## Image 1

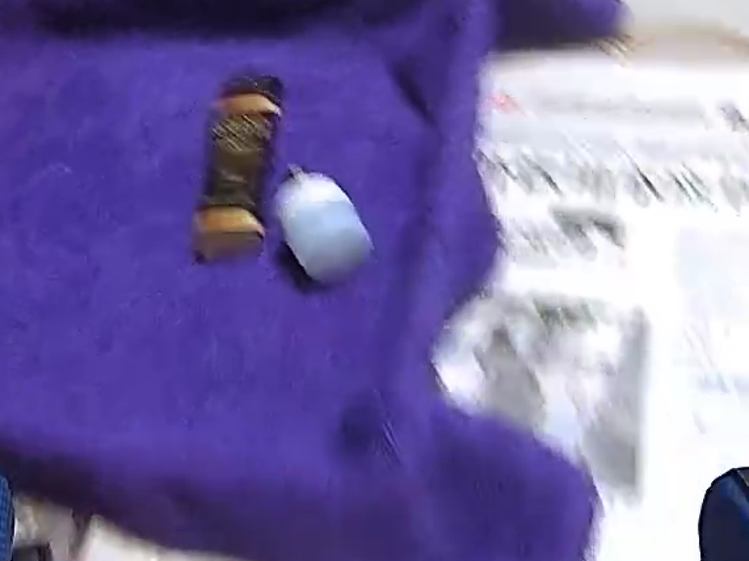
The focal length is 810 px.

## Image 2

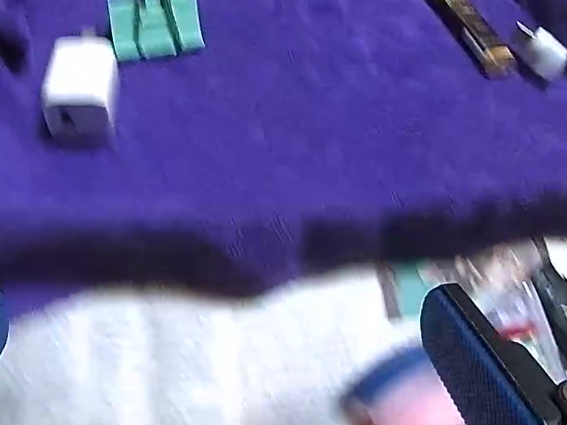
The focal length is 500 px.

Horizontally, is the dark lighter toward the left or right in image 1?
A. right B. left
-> B
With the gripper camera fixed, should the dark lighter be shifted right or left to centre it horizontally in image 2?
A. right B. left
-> B
